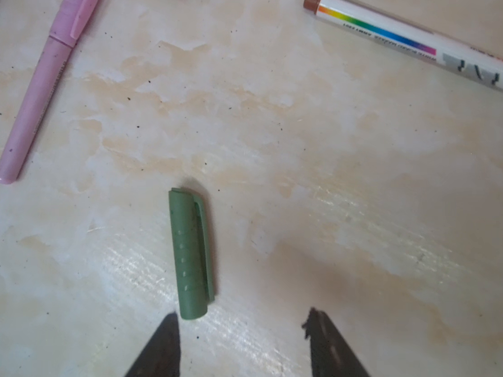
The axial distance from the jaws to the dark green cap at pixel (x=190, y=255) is 5 centimetres.
